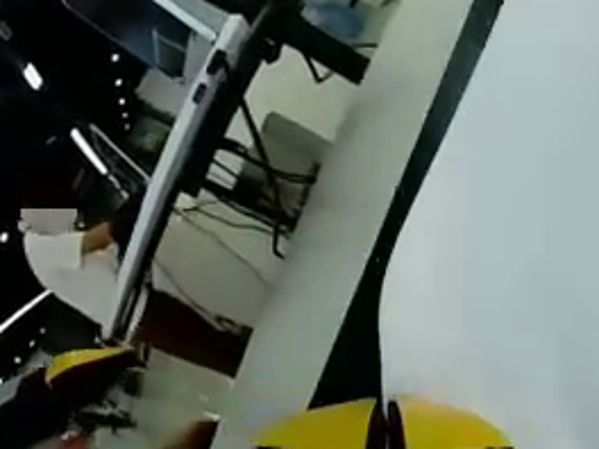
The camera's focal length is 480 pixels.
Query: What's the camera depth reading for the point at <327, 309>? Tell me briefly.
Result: Estimated at 11.3 in.
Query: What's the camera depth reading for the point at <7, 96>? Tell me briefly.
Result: Estimated at 54.6 in.
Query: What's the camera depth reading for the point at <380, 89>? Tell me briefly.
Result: Estimated at 15.0 in.
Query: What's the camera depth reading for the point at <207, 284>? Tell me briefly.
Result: Estimated at 69.2 in.
